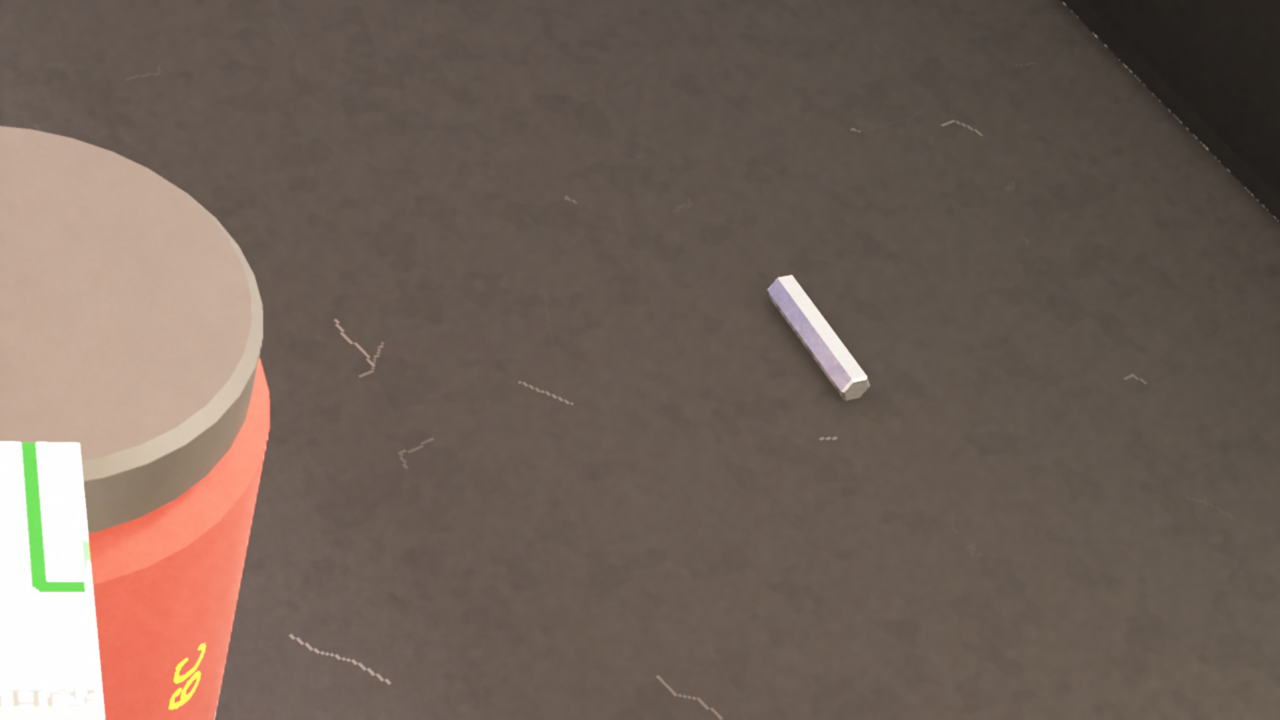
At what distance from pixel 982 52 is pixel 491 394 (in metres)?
0.18

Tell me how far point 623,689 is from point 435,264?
0.382 feet

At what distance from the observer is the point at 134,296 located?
0.46 metres

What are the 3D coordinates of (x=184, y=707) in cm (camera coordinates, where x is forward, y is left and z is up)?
(48.6, 7.1, -5.4)

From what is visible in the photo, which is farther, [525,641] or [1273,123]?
[1273,123]

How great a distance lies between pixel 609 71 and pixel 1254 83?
5.67 inches

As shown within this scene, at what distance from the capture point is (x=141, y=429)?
1.448 feet

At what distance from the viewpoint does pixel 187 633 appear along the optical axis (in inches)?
18.57

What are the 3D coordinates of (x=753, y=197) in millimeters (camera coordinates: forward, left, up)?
(685, -25, 35)

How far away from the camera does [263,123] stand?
2.190ft

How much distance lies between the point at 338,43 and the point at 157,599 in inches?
10.17

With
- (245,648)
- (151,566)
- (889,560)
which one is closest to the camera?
(151,566)

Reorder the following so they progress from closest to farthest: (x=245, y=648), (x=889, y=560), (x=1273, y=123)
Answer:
1. (x=245, y=648)
2. (x=889, y=560)
3. (x=1273, y=123)

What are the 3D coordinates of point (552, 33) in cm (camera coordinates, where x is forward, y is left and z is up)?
(71.3, 2.0, 7.4)

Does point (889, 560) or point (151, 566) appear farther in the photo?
point (889, 560)

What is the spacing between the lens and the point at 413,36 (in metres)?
0.70

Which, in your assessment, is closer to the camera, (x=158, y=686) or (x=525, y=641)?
(x=158, y=686)

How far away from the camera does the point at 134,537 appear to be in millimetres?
449

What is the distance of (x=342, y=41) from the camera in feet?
2.28

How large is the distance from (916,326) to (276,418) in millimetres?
144

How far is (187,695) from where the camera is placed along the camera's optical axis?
1.590ft

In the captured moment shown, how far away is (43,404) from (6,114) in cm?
22.3

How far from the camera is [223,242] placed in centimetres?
47.4
